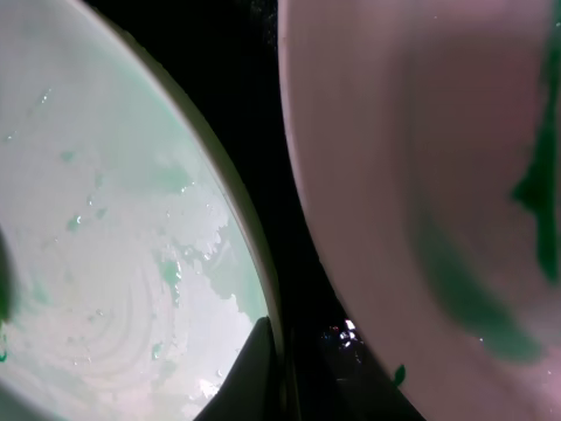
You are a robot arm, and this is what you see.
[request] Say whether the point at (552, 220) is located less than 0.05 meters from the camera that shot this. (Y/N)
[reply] N
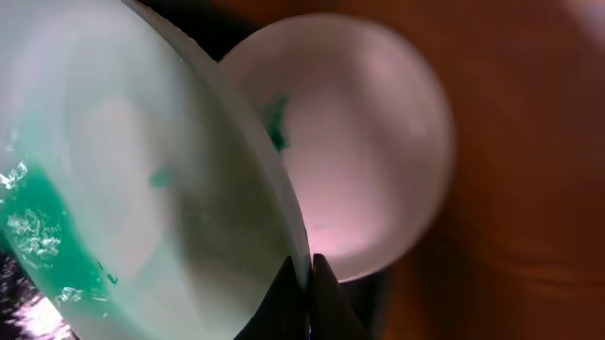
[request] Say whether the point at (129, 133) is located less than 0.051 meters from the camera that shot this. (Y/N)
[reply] N
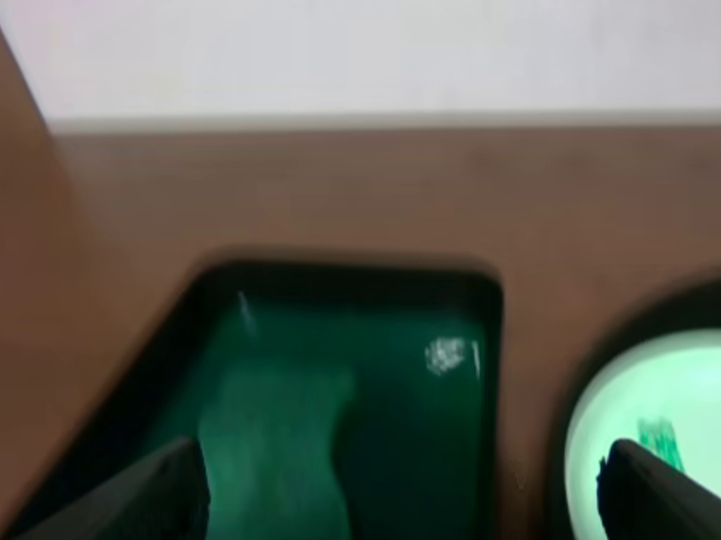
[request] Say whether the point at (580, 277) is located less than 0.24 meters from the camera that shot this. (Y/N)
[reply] N
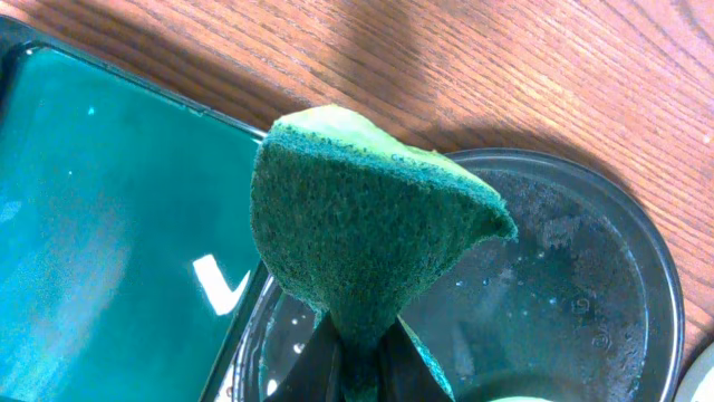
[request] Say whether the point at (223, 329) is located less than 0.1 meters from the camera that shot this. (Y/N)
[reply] N
